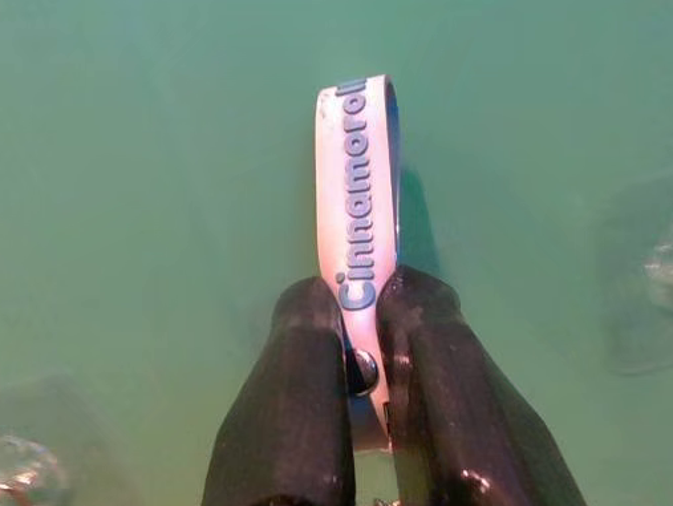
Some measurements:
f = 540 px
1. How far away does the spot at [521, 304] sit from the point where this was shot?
Somewhere near 0.128 m.
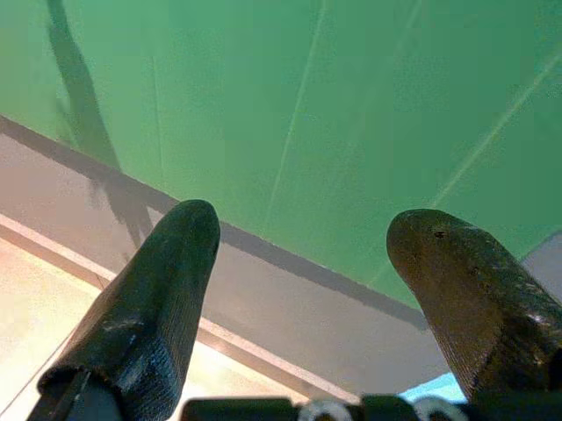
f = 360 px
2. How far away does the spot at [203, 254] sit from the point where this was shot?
Somewhere near 0.086 m.
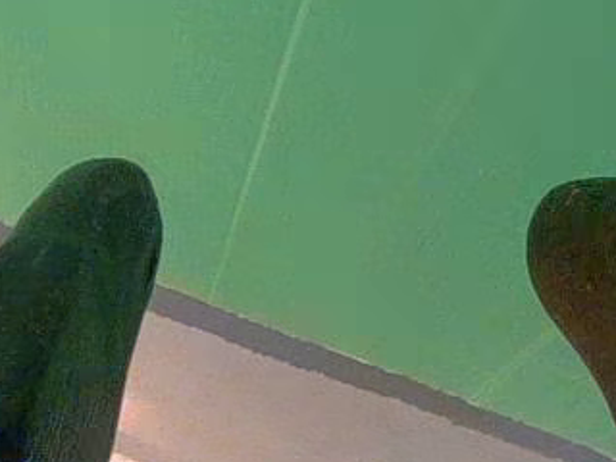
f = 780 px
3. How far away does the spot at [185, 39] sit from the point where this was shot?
Somewhere near 0.194 m.
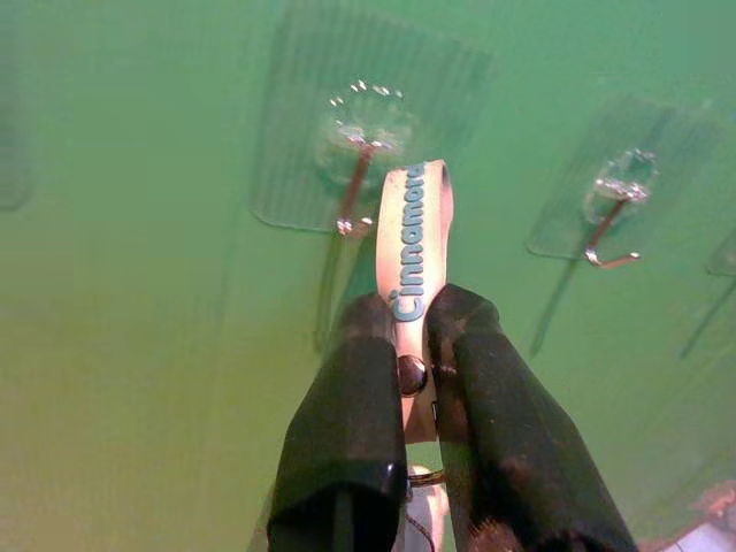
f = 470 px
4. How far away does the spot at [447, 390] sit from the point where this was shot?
Somewhere near 0.074 m.
